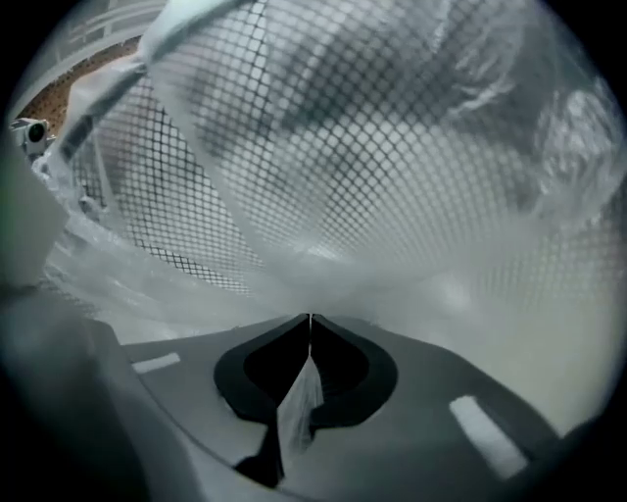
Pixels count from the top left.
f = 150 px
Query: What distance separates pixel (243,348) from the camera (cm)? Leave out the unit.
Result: 5.8
